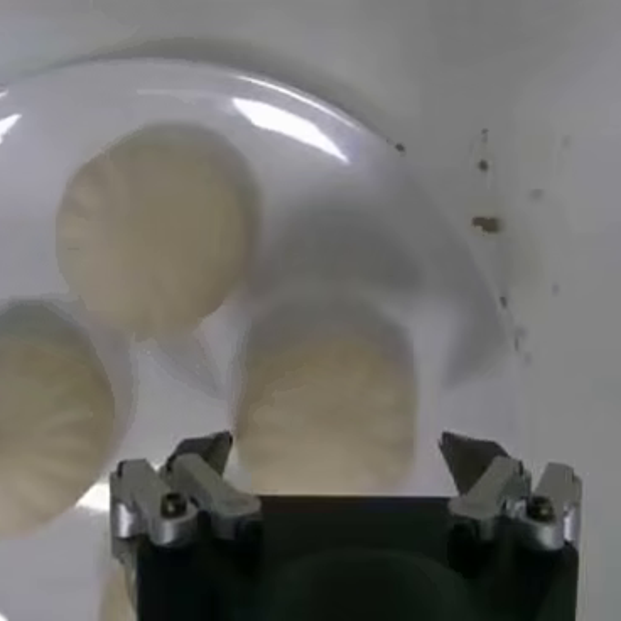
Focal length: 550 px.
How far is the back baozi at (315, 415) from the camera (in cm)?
24.5
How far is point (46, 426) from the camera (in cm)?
22.6
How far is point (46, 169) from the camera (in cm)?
22.5
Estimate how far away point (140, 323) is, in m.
0.24
